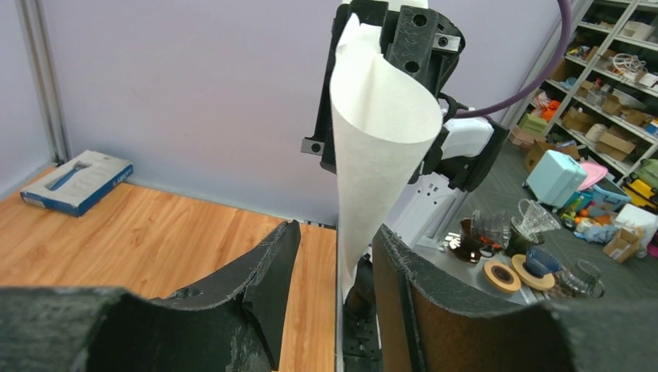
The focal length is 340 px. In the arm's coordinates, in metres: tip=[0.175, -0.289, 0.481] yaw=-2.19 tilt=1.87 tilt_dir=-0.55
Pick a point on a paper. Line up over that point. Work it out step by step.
Paper: at (387, 155)
Going straight down, the gripper lands at: (331, 228)
Error right in the picture ≈ 0.012 m
Error up in the picture ≈ -0.003 m
Picture right, in the arm's axes = (cos(yaw), sin(yaw)) = (cos(-2.19), sin(-2.19)) = (-0.580, -0.814)
Picture up, in the arm's axes = (-sin(yaw), cos(yaw)) = (0.814, -0.580)
Move = error right * picture right + error up * picture up = 0.012 * (-0.580, -0.814) + (-0.003) * (0.814, -0.580) = (-0.009, -0.008) m
Target = tip + move = (0.175, -0.289) + (-0.009, -0.008) = (0.166, -0.297) m
Distance to move = sqrt((-0.009)^2 + (-0.008)^2) = 0.012 m
Lined up to begin with (within 0.02 m)? 0.012 < 0.02, so yes
